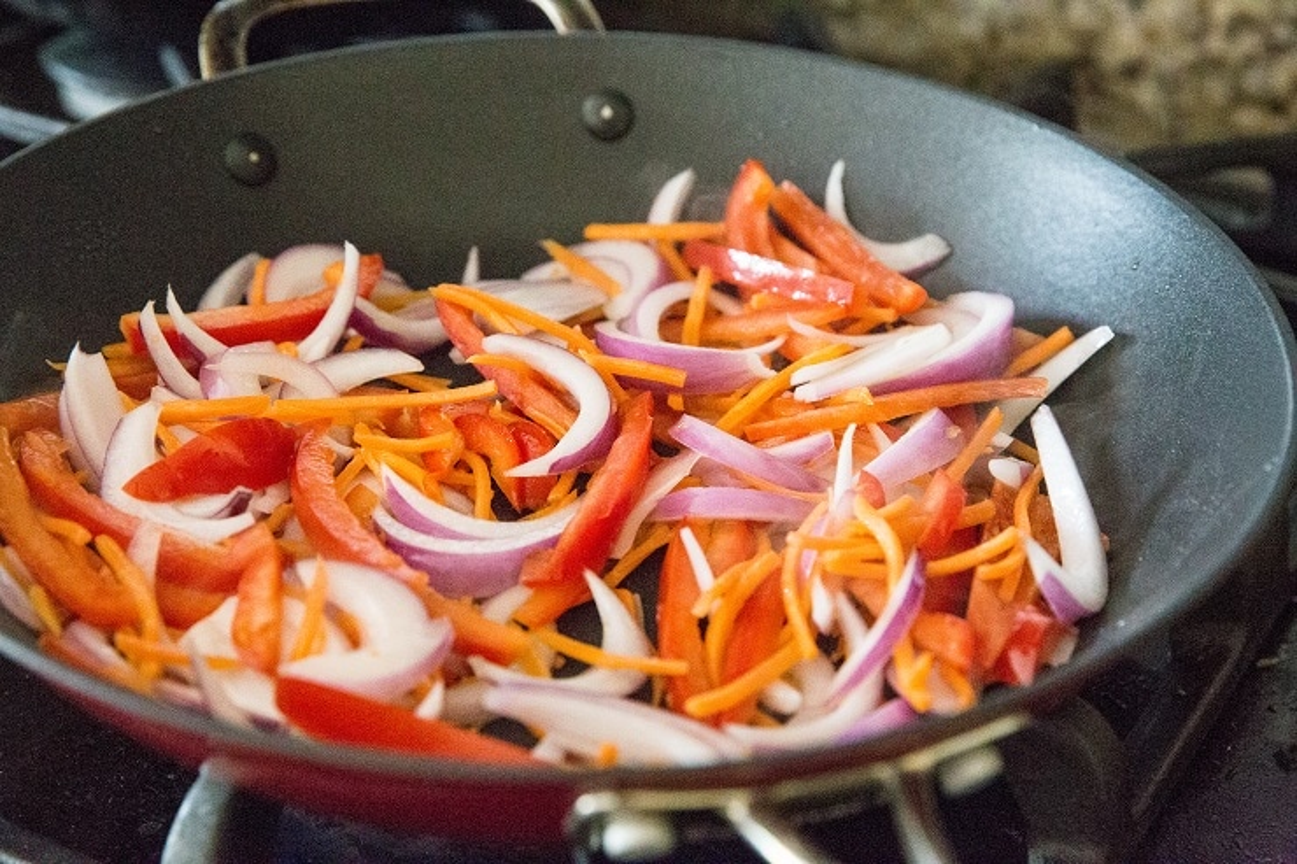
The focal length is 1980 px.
(1) In this image, is the onion slice near column 609, row 726 narrower than 3 cm?
A: No
B: Yes
Solution: B
(2) The onion slice near column 609, row 726, the shredded carrot near column 894, row 407: bigger?
A: the onion slice
B: the shredded carrot
Solution: B
(3) The sliced red bell pepper near column 256, row 314 length?
A: 3.9 cm
B: 6.4 cm
Solution: B
